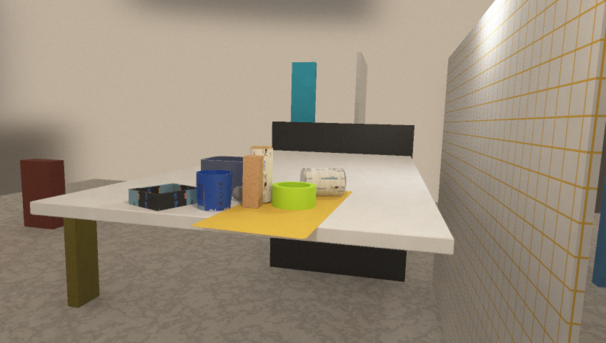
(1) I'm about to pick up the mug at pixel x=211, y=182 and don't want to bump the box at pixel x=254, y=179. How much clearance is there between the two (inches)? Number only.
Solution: 0.9
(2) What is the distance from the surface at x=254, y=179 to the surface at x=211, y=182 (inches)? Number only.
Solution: 3.7
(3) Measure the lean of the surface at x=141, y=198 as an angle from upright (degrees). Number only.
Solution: 0
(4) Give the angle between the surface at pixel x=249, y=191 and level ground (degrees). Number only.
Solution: 90
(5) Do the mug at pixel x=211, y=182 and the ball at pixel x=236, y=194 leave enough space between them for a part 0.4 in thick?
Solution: yep
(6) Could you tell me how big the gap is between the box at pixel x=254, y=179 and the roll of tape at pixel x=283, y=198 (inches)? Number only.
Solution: 0.8
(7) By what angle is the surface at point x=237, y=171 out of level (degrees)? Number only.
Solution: 90
